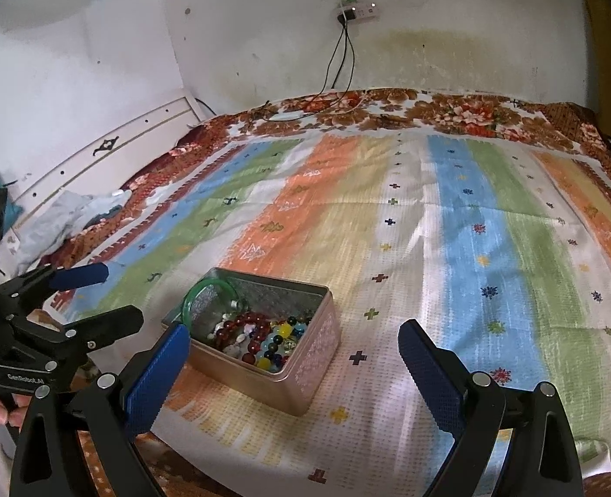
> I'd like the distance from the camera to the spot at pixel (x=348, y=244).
14.4 inches
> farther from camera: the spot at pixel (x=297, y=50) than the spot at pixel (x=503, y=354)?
yes
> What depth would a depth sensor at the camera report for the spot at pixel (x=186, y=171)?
31.6 inches
